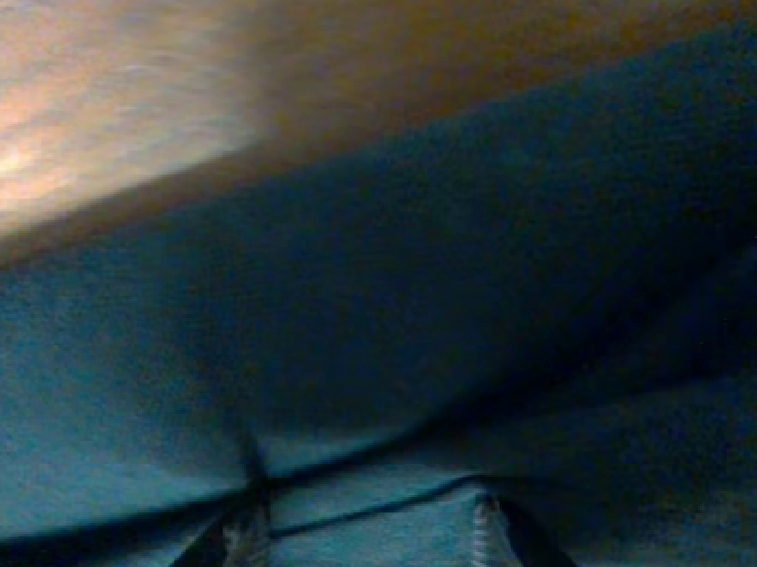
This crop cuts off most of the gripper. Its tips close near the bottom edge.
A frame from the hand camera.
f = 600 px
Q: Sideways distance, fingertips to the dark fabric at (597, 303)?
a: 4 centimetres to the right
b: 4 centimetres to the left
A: a
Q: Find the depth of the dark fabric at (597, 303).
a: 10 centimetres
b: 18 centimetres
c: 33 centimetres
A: a
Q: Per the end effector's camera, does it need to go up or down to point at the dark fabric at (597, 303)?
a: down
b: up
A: b
